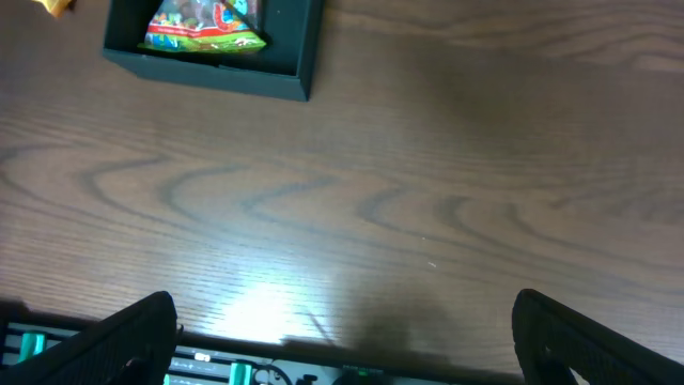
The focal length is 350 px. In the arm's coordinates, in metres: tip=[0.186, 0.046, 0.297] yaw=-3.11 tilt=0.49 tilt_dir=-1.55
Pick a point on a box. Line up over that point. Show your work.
Box: at (217, 73)
Going straight down, the gripper lands at: (339, 237)
Offset right in the picture ≈ -0.124 m
Offset up in the picture ≈ 0.169 m
Picture right, in the arm's axes = (cos(yaw), sin(yaw)) = (cos(-3.11), sin(-3.11)) = (-1.000, -0.032)
Picture up, in the arm's axes = (-sin(yaw), cos(yaw)) = (0.032, -1.000)
Move = offset right × picture right + offset up × picture up = -0.124 × (-1.000, -0.032) + 0.169 × (0.032, -1.000) = (0.129, -0.165) m
New position = tip + move = (0.186, 0.046) + (0.129, -0.165) = (0.315, -0.119) m
Distance to move = √(0.129² + (-0.165)²) = 0.209 m
Lined up before the move (within 0.02 m)? 0.209 ≥ 0.02, so no
